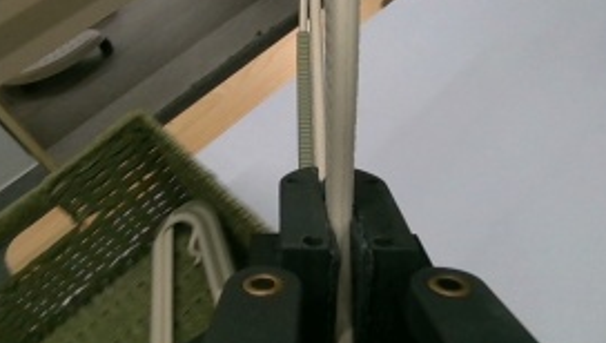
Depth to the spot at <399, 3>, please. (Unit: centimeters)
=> 58.4 cm
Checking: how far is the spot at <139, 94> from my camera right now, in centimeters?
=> 164.1 cm
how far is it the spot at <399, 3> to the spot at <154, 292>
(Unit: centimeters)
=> 43.0 cm
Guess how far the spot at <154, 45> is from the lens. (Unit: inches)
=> 71.8 in
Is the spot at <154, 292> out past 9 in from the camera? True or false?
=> True
